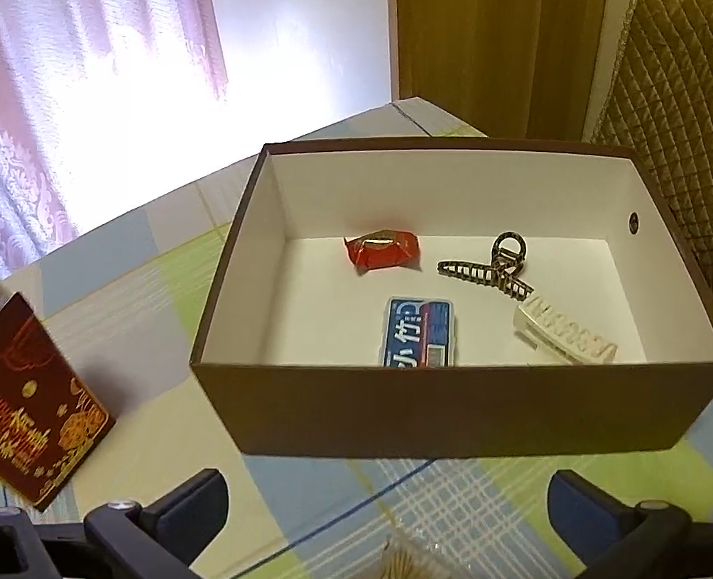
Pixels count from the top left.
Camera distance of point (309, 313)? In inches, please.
18.6 inches
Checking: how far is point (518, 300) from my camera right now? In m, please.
0.465 metres
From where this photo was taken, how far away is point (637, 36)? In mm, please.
764 millimetres
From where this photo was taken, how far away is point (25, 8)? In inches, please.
38.5 inches
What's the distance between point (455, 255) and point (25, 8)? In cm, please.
122.9 centimetres
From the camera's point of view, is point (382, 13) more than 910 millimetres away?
no
